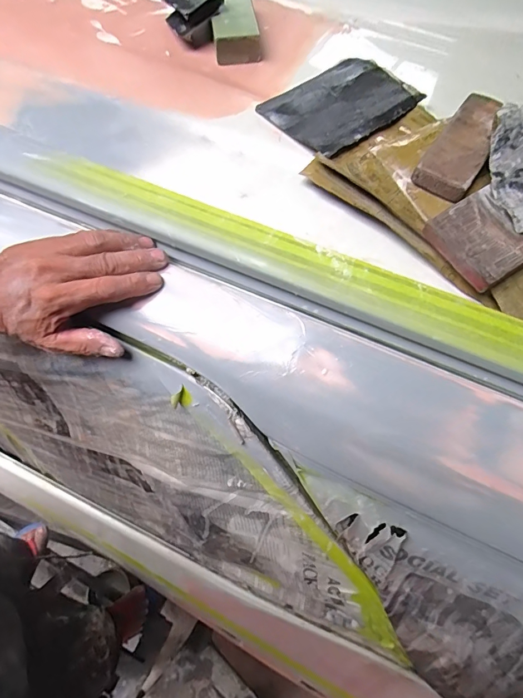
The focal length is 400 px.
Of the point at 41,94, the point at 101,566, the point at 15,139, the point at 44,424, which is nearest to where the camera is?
the point at 15,139

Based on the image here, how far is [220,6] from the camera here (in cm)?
43.4

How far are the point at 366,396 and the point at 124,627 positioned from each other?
1.13 m

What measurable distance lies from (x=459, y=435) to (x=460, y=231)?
0.17m

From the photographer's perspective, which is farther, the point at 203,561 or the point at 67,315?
the point at 203,561

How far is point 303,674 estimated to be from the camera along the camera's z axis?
0.73m

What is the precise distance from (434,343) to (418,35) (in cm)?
41.2

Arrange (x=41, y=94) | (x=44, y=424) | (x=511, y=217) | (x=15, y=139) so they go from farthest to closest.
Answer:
(x=44, y=424) > (x=41, y=94) > (x=15, y=139) > (x=511, y=217)

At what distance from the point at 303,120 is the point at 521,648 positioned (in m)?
0.56

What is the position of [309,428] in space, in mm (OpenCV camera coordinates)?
(41, 69, 347)

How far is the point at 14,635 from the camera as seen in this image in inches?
14.04

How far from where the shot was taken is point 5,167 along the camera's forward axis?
38.2 cm

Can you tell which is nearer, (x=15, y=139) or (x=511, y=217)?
(x=511, y=217)

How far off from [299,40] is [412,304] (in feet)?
1.22

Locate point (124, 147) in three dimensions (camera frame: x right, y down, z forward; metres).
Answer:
(-0.142, -0.210, 0.416)

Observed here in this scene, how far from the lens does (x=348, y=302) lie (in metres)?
0.33

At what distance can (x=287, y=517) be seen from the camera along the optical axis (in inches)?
16.40

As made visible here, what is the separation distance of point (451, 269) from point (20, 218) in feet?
1.36

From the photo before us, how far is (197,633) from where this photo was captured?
56.58 inches

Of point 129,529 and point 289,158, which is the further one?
point 129,529

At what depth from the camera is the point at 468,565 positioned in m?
0.36

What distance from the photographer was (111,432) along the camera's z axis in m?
0.48

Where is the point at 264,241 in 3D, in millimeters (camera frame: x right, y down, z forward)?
(2, -93, 346)
